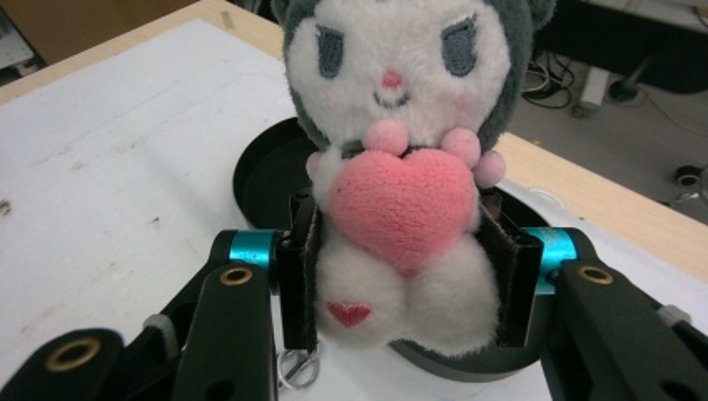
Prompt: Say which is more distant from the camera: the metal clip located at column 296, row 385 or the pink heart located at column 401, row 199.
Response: The metal clip is more distant.

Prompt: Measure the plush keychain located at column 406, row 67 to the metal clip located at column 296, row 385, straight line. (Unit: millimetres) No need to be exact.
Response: roughly 232 millimetres

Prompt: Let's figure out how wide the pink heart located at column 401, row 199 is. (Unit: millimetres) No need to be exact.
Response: About 28 millimetres across.

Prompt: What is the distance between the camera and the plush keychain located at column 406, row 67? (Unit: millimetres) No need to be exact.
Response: 77 millimetres or so.

